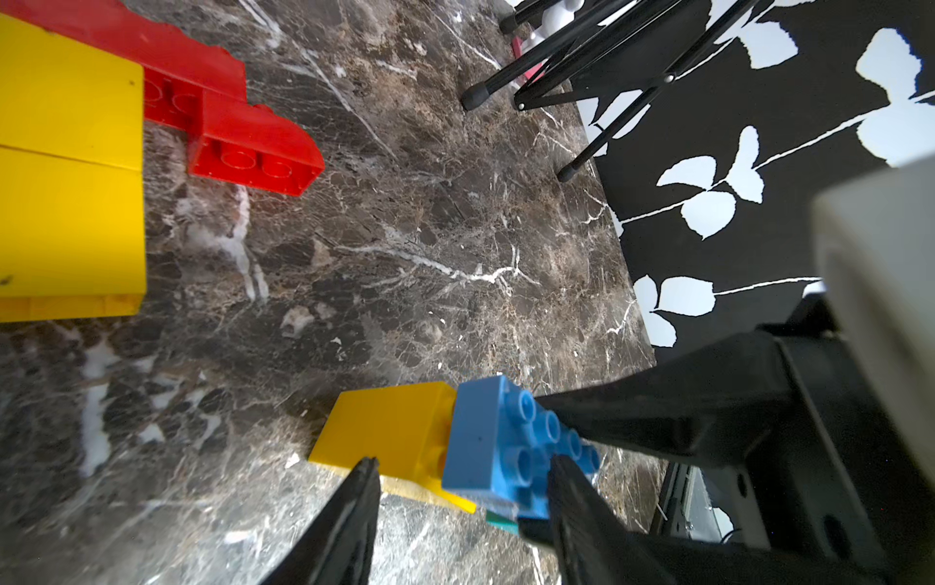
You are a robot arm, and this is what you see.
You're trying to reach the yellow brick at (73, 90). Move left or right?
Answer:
left
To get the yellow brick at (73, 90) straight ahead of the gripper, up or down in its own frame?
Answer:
up
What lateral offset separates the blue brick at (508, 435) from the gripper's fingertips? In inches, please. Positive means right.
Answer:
+0.6
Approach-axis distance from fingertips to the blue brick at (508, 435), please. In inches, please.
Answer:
0.2
